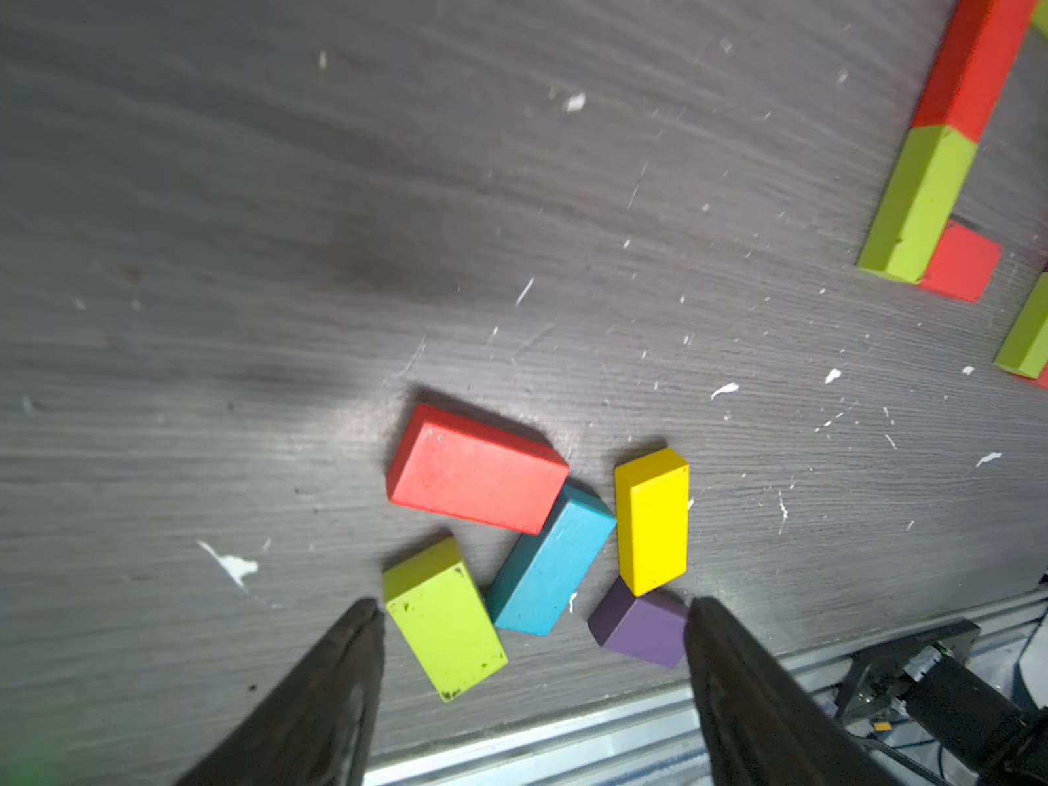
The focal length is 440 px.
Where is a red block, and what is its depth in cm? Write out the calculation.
Location: (465, 470)
Opposite edges: (397, 450), (553, 502)
Span in pixels = √((553 - 397)² + (502 - 450)²) = 164 px
Real span ≈ 6.1 cm
Depth = focal length · real span / span in pixels = 440 · 6.1 / 164 = 16.4 cm
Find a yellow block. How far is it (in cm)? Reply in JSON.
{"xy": [653, 481], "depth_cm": 18.5}
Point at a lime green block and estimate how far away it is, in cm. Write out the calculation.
Location: (936, 156)
Opposite edges: (886, 189), (950, 215)
Span in pixels = √((950 - 886)² + (215 - 189)²) = 69 px
Real span ≈ 3.1 cm
Depth = focal length · real span / span in pixels = 440 · 3.1 / 69 = 19.8 cm
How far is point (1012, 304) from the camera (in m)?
0.278
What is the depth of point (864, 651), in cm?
35.8
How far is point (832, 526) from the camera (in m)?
0.282
